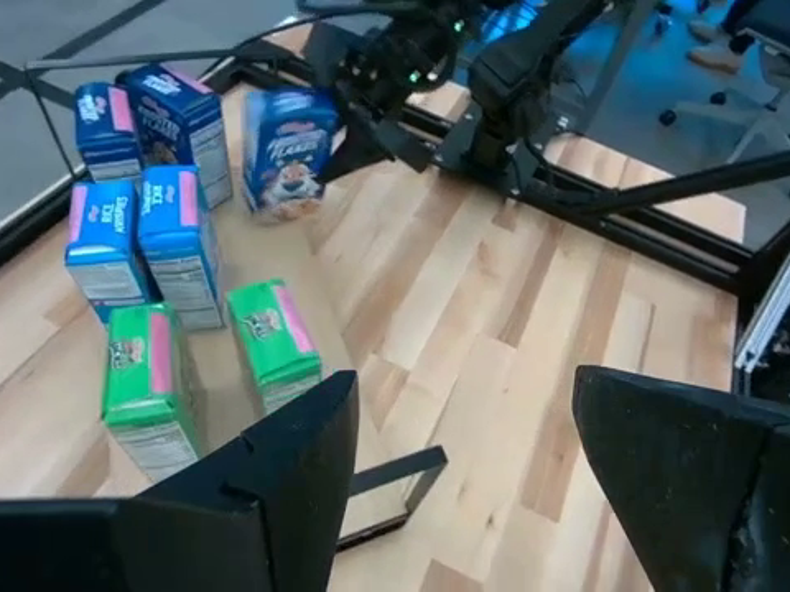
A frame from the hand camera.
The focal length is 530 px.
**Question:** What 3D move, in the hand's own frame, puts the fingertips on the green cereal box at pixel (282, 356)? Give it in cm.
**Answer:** left: 9.5, down: 9.0, forward: 20.4

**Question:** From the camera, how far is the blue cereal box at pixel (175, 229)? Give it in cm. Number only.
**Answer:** 37.3

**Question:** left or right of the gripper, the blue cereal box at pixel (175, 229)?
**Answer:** left

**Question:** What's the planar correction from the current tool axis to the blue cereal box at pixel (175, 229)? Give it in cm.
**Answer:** left: 18.1, down: 2.5

